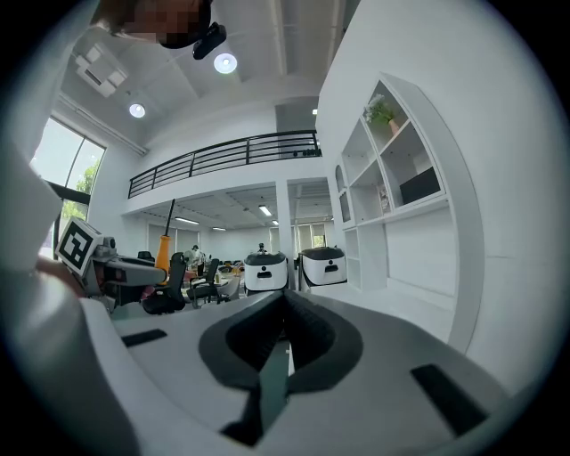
**Question:** which is deeper the point at [404, 203] or the point at [259, 141]
**Answer:** the point at [259, 141]

**Question:** depth from camera for the point at [315, 172]
Measure in metres. A rough figure will do.
**Answer:** approx. 2.3 m

**Question:** Say how far the point at [315, 172] is from the point at [184, 146]. Measure in metres. A rough figure will do.
**Answer:** approx. 3.7 m

**Question:** Say the depth of the point at [350, 160]. Measure in metres. A rough figure will do.
**Answer:** approx. 1.0 m

**Question:** Can you tell how far the point at [184, 146] is from the camera in metres? A rough figure will do.
**Answer:** approx. 2.9 m

**Question:** Let me know the depth of the point at [368, 247]. Measure in metres. A rough figure will do.
**Answer:** approx. 0.9 m

**Question:** What's the z-distance of the point at [252, 123] from the camera in metres? A rough figure will do.
**Answer:** approx. 2.9 m

